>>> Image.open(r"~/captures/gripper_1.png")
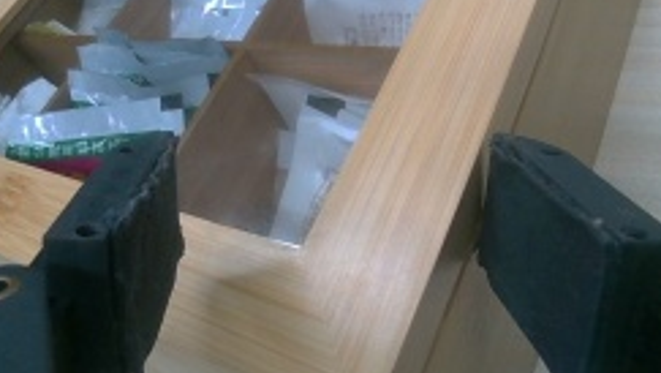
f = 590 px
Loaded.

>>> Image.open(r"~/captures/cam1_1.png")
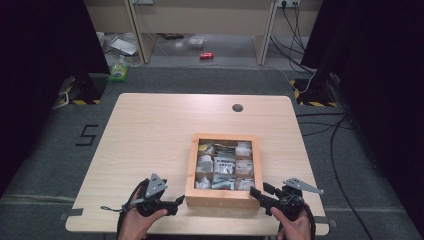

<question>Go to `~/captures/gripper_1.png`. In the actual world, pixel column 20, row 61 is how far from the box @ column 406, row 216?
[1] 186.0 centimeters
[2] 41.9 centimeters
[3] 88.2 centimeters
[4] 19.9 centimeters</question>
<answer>[4]</answer>
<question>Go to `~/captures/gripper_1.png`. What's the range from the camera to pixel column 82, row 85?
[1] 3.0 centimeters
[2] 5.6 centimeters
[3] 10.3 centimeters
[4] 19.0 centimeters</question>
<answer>[4]</answer>
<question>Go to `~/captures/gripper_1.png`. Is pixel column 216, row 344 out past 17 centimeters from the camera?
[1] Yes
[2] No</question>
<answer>[2]</answer>
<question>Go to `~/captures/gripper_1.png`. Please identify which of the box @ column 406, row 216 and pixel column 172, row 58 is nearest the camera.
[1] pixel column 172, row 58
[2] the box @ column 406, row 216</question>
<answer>[2]</answer>
